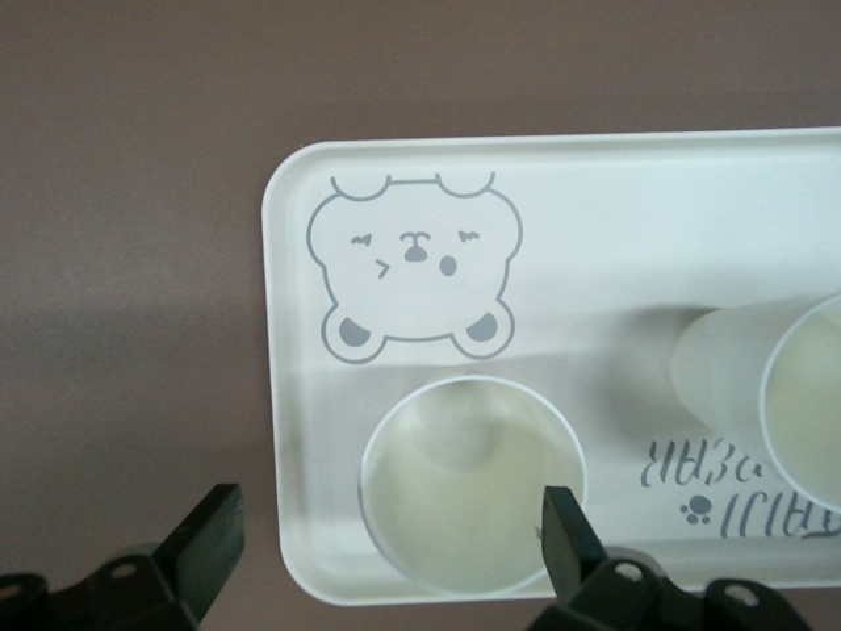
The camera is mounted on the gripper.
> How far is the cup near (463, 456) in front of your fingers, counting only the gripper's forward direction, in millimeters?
88
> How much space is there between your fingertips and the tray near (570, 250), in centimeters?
15.1
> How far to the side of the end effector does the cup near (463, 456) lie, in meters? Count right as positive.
0.029
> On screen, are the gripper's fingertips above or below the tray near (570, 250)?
below
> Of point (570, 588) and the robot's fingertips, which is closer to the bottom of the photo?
point (570, 588)
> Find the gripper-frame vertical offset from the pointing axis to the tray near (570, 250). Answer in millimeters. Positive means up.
89
